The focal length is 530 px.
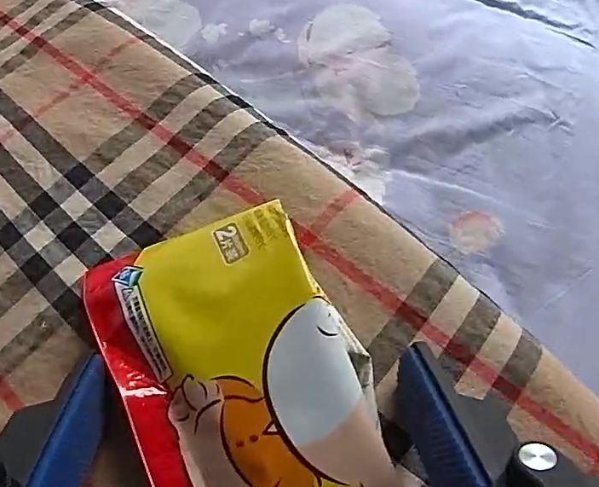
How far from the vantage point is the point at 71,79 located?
170 mm

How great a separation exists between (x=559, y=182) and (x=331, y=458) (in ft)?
1.346

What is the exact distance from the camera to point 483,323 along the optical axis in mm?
132

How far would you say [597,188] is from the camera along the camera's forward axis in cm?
42.7

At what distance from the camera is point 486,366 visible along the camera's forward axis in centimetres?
12.6

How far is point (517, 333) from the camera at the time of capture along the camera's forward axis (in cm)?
13.2

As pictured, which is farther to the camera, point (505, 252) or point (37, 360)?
point (505, 252)

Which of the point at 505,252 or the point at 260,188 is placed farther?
the point at 505,252

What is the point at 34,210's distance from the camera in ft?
0.467

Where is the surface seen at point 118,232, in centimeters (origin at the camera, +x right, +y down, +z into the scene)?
(-5.0, -0.3, 14.1)

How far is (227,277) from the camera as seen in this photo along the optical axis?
0.118 m

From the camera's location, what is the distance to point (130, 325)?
0.384 feet

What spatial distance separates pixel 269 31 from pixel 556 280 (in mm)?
357

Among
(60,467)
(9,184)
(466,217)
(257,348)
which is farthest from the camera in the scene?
(466,217)

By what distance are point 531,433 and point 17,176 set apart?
16.6cm

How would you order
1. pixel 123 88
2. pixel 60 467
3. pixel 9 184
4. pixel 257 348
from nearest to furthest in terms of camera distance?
1. pixel 60 467
2. pixel 257 348
3. pixel 9 184
4. pixel 123 88

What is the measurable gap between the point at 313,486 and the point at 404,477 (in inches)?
1.03

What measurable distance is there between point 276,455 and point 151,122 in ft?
0.362

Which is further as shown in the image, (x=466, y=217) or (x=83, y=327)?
(x=466, y=217)

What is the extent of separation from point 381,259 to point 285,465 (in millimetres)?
62

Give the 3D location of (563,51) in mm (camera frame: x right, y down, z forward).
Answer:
(298, -208, 503)

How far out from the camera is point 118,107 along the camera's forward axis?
164 millimetres

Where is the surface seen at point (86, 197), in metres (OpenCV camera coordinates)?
(-0.063, -0.013, 0.146)
